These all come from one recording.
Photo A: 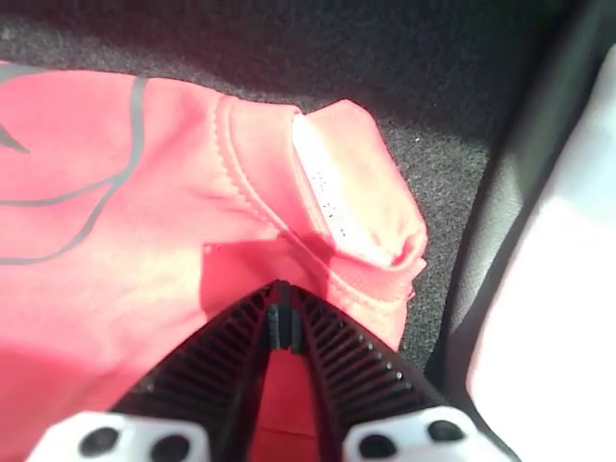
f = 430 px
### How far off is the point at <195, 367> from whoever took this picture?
Approx. 95 mm.

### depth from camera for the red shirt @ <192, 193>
Approx. 134 mm.

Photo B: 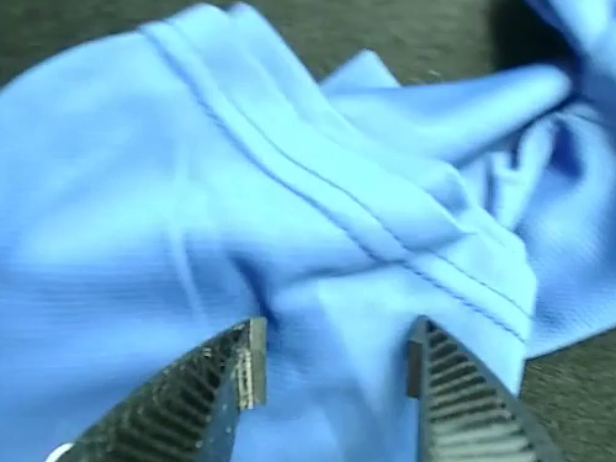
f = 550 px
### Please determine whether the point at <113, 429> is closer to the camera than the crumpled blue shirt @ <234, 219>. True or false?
True.

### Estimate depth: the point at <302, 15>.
Approx. 169 mm.

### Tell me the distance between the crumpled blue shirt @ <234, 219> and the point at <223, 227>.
Approx. 3 mm.

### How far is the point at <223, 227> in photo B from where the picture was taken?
Approx. 145 mm.

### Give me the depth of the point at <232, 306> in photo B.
Approx. 144 mm.

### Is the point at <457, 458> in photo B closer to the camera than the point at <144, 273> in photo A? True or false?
True.

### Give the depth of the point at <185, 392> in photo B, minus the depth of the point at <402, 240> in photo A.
-34 mm.

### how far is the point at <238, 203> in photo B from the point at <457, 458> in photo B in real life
Approx. 85 mm.

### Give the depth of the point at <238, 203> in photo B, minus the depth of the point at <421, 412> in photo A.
65 mm.

